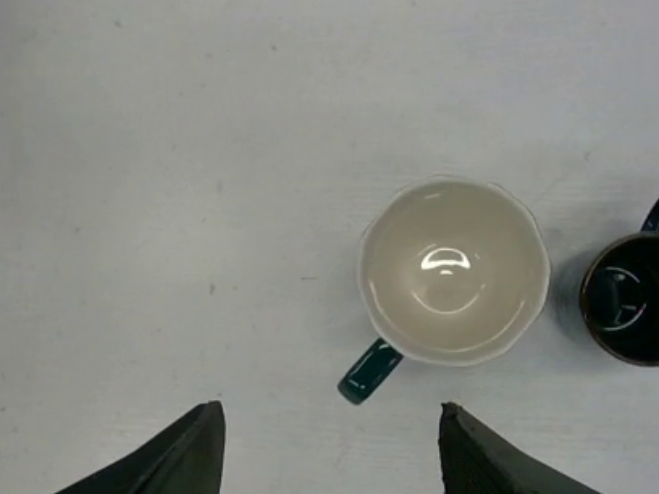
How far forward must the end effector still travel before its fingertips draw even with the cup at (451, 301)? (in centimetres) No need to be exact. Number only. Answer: 16
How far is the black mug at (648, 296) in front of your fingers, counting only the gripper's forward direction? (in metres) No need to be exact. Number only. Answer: 0.15
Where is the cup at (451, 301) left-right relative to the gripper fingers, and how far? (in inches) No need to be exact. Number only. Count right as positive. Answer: 3
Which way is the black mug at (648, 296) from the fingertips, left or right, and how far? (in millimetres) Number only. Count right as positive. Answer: 176
